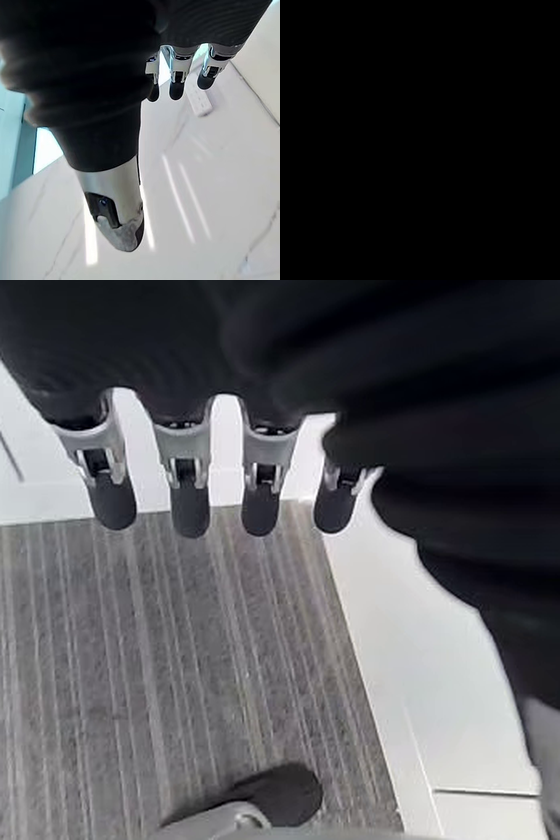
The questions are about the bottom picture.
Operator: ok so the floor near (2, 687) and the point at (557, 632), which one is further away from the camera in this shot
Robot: I'd go with the floor near (2, 687).
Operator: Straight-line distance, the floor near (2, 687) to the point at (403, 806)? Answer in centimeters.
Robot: I get 46.6 cm.
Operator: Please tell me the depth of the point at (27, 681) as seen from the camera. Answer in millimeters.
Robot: Estimated at 531 mm.
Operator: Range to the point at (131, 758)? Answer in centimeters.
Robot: It's roughly 53.4 cm from the lens.
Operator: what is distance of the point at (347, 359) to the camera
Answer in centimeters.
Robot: The depth is 6.3 cm.
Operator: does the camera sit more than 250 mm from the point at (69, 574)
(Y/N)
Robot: Y
